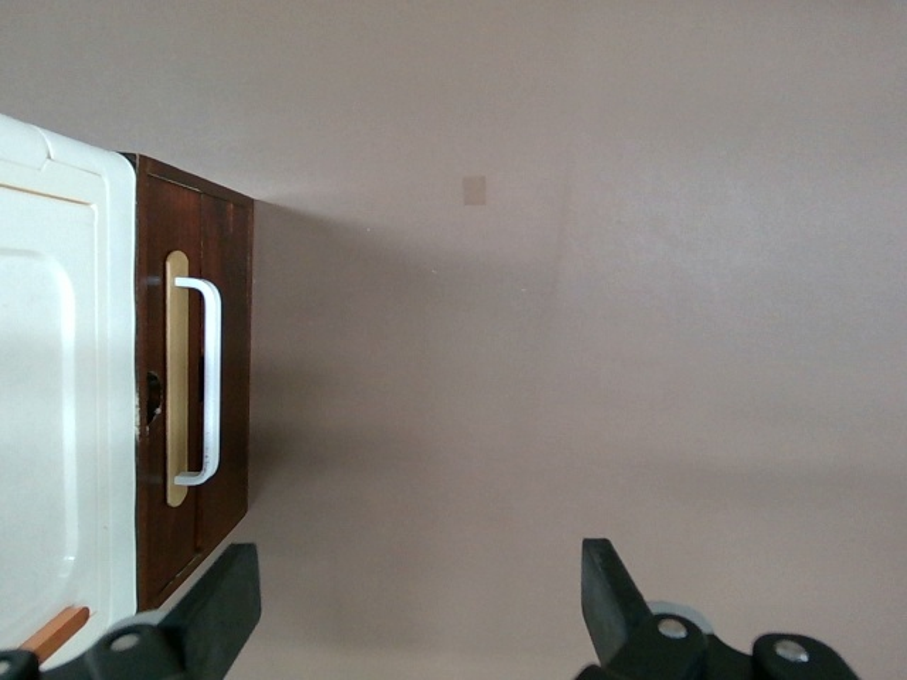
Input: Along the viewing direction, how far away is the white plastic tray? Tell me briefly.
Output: From the lens, the white plastic tray is about 0.324 m away.
